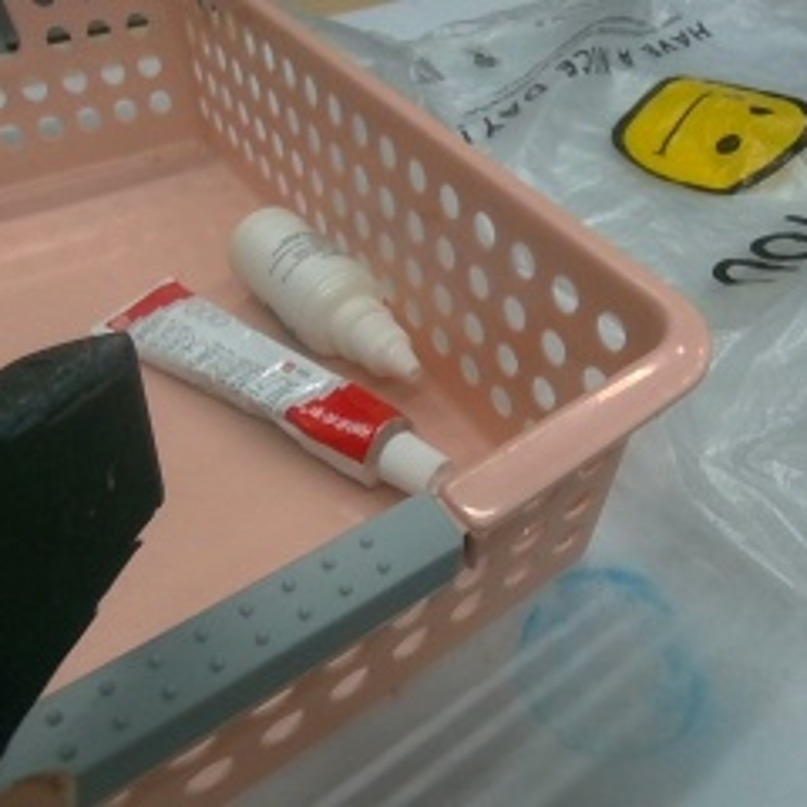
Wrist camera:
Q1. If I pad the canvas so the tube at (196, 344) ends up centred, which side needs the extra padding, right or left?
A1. Left

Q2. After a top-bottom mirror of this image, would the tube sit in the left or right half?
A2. Left

